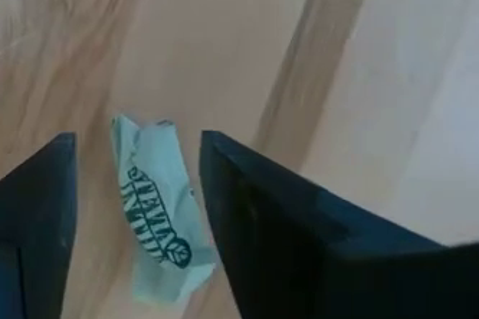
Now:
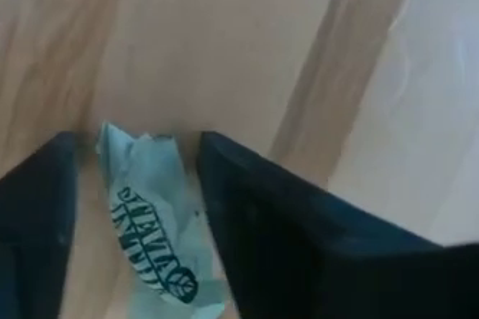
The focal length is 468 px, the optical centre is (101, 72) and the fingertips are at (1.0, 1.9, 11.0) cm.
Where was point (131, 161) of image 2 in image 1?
[138, 145]
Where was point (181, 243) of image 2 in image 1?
[178, 217]
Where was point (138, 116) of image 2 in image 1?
[144, 109]
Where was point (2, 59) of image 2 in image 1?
[36, 61]
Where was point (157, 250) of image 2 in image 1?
[158, 224]
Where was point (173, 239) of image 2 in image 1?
[171, 213]
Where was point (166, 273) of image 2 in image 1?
[165, 243]
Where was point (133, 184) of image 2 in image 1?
[139, 164]
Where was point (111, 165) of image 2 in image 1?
[122, 149]
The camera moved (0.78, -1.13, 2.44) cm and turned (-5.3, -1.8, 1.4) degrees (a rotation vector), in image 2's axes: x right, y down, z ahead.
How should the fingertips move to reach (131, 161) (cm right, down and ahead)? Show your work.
In image 1: (138, 145)
Lens distortion: small
Corrected for the turn = (138, 145) rotated by (5.3, 1.8, -1.4) degrees = (154, 100)
Parallax in y = 100 - 161 = -61 px
Pixels from centre = 100 - 72 = 28 px
Depth = (focal length × move down - pixels from centre × move ahead) / parallax = (468 × (-1.13) - 28 × 2.44) / (-61) = (-528.84 - 68.32) / (-61) = -597.16 / (-61) = 9.8 cm
Right of the camera = (x - centre x) × depth / focal length = (131 - 101) × 9.8 / 468 = 0.6 cm
Down from the camera = (y - centre y) × depth / focal length = (161 - 72) × 9.8 / 468 = 1.9 cm
From the fingertips = (right, down, depth) - fingertips = (0.6, 1.9, 9.8) - (1.0, 1.9, 11.0) = (-0.4, 0.0, -1.2) cm
Would the fingertips close on that exact spot? yes
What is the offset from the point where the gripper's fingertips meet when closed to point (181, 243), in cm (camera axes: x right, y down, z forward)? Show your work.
In image 1: (178, 217)
Lens distortion: small
Corrected for the turn = (178, 217) rotated by (5.3, 1.8, -1.4) degrees = (194, 169)
Parallax in y = 169 - 243 = -74 px
Pixels from centre = 169 - 72 = 97 px
Depth = (focal length × move down - pixels from centre × move ahead) / parallax = (468 × (-1.13) - 97 × 2.44) / (-74) = (-528.84 - 236.68) / (-74) = -765.52 / (-74) = 10.3 cm
Right of the camera = (x - centre x) × depth / focal length = (181 - 101) × 10.3 / 468 = 1.8 cm
Down from the camera = (y - centre y) × depth / focal length = (243 - 72) × 10.3 / 468 = 3.8 cm
From the fingertips = (right, down, depth) - fingertips = (1.8, 3.8, 10.3) - (1.0, 1.9, 11.0) = (0.8, 1.9, -0.7) cm
Would the fingertips close on that exact spot? maybe
